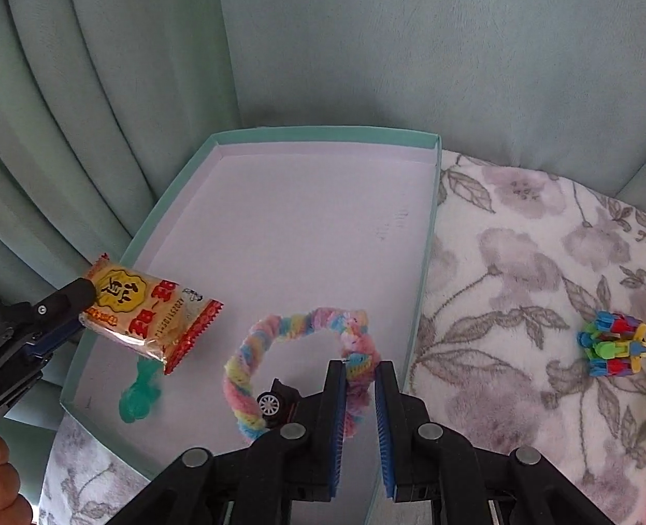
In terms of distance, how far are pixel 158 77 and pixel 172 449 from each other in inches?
11.34

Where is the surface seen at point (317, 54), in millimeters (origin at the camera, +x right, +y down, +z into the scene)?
(-9, -177, 229)

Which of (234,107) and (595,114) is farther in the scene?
(234,107)

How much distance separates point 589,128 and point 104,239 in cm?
41.8

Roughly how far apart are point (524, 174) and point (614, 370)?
0.582 ft

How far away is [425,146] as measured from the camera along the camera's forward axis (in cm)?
24.9

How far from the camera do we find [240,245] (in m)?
0.248

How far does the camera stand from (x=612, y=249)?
17.8 cm

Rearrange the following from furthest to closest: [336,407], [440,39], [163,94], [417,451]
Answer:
[163,94], [440,39], [336,407], [417,451]

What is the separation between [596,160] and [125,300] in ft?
1.211

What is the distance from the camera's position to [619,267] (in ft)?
0.553

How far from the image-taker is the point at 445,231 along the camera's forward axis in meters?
0.220

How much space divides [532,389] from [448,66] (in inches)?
9.20

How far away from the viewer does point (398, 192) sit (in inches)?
9.71

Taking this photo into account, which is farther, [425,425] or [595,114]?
[595,114]

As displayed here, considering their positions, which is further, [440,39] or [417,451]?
[440,39]

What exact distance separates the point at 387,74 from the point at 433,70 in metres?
0.038

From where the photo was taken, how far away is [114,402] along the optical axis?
0.629 ft

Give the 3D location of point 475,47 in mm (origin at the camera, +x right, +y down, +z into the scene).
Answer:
(104, -160, 174)

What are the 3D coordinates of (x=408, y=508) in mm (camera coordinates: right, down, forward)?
(42, 127, 125)

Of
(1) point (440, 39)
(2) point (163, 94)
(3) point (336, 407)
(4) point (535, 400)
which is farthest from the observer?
(2) point (163, 94)

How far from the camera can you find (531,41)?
0.146 metres

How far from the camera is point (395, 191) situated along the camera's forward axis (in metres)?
0.248
